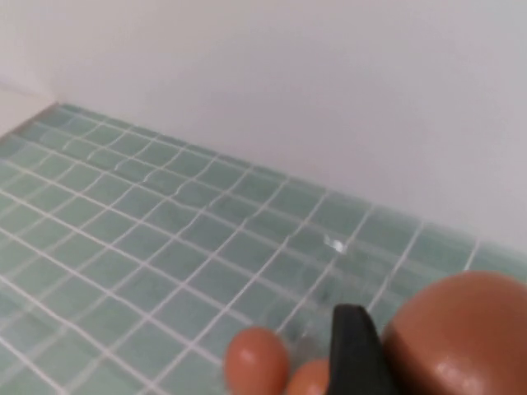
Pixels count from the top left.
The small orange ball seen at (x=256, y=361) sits 30.0 centimetres from the camera.
